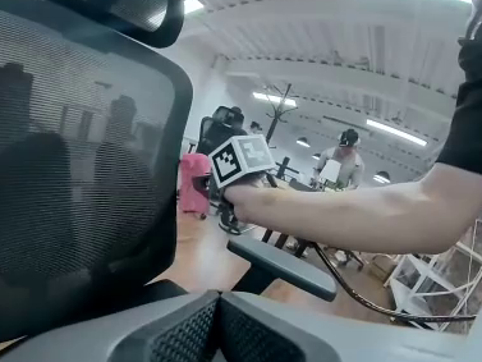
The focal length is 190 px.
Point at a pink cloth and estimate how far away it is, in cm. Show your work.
Location: (194, 164)
Edges: (194, 211), (195, 154)
Size in pixels = sqrt((195 - 194)**2 + (211 - 154)**2) = 57 px
True size ~ 13.5 cm
Depth = focal length * true size / size in pixels = 190 * 13.5 / 57 = 45.0 cm
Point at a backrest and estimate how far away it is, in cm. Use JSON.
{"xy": [55, 129], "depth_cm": 22.4}
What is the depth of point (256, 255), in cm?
36.6
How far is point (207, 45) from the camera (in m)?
3.479
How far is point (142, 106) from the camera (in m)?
0.341
